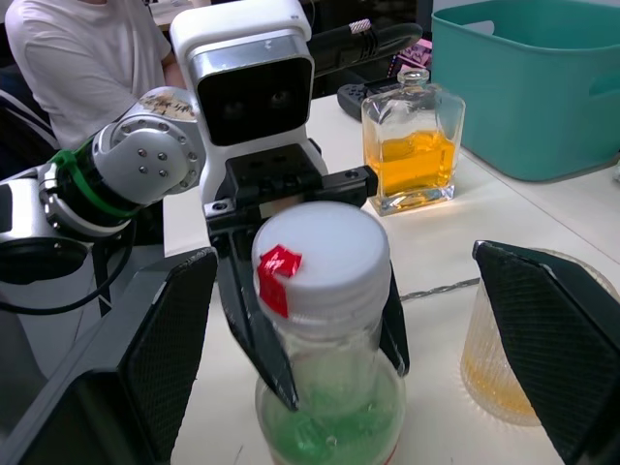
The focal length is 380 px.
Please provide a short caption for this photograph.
Robot gripper holding a white-lidded bottle

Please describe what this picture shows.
A white and black robotic arm grips a clear, white-lidded container of green liquid on a white table, with a glass decanter of amber liquid, a ribbed glass and a teal bin nearby.

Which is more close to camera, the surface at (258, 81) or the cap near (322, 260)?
the cap near (322, 260)

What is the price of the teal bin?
The photo does not show its price.

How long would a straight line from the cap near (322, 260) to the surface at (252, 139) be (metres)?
0.081 m

